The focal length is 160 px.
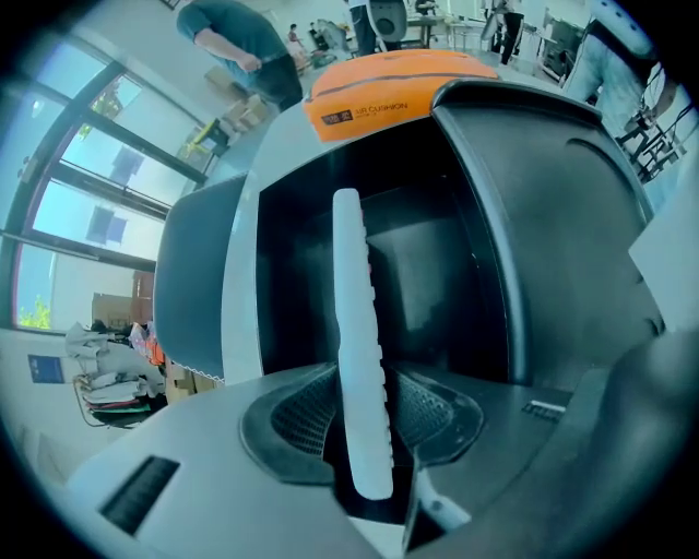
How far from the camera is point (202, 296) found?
20.3 centimetres

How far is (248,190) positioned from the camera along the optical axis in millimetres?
212

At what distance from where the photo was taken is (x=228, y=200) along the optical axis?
0.25 metres

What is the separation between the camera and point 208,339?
191 millimetres

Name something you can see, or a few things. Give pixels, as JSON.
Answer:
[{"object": "white remote control", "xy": [355, 326]}, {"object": "black container", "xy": [460, 229]}]

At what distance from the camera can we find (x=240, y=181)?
26.6cm
